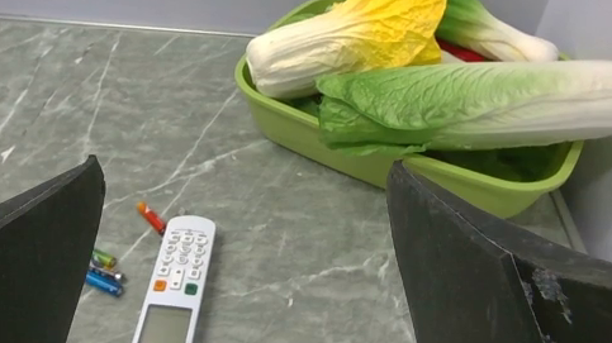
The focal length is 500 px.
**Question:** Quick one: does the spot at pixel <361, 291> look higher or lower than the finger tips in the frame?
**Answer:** In the frame, the spot at pixel <361, 291> appears lower than the finger tips.

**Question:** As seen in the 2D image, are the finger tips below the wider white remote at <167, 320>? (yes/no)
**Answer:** No.

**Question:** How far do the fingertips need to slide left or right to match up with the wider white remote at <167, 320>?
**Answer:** I'd say 2.7in left.

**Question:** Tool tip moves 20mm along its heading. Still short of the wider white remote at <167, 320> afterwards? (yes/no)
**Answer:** Yes

